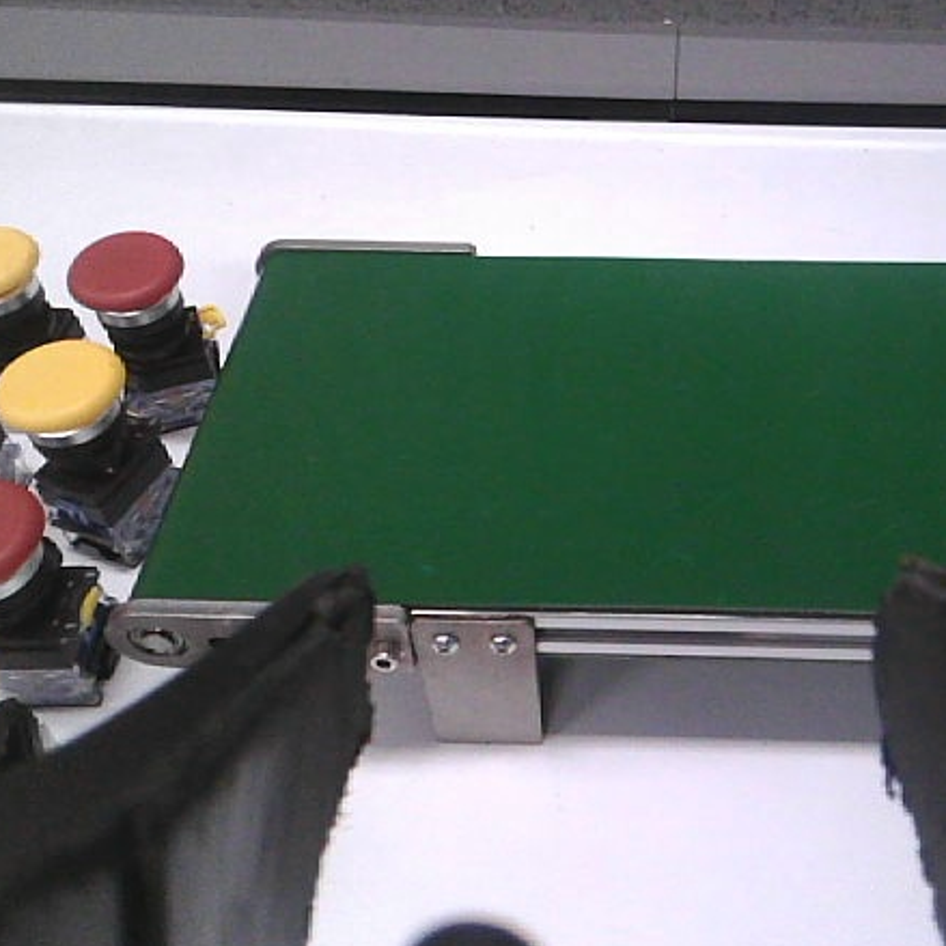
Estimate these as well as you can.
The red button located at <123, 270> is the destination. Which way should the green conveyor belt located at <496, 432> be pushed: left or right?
left
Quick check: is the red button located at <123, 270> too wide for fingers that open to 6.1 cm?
Nope
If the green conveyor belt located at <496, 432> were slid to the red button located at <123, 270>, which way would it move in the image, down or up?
up
